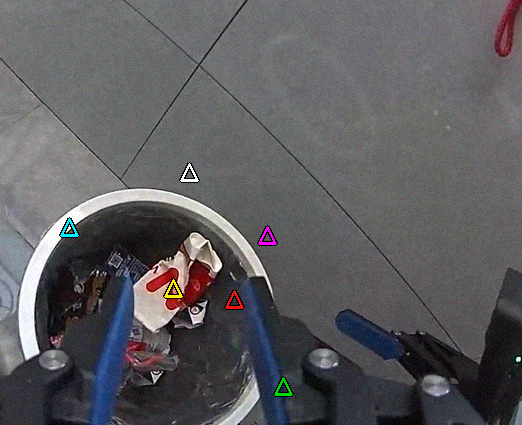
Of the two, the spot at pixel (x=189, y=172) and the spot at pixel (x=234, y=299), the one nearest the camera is the spot at pixel (x=234, y=299).
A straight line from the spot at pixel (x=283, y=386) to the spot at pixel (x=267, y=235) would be 18.7 in long.
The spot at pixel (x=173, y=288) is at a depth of 16.0 in.
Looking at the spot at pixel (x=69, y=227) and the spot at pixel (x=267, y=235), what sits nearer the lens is the spot at pixel (x=69, y=227).
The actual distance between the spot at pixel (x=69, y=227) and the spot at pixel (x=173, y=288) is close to 5.8 in.
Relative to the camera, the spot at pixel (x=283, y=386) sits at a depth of 3.1 in.
